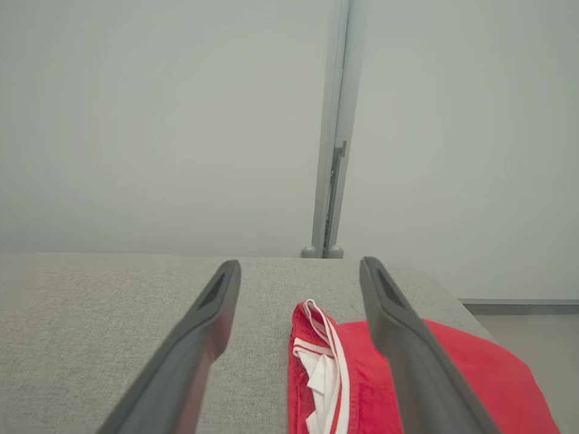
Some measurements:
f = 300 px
* **distance camera to the spot at pixel (x=201, y=187):** 26.9 in.
* **farther from camera (the spot at pixel (x=269, y=387) vs the spot at pixel (x=375, y=313)):** The spot at pixel (x=269, y=387).
* **distance from camera to the spot at pixel (x=487, y=243):** 30.5 in.
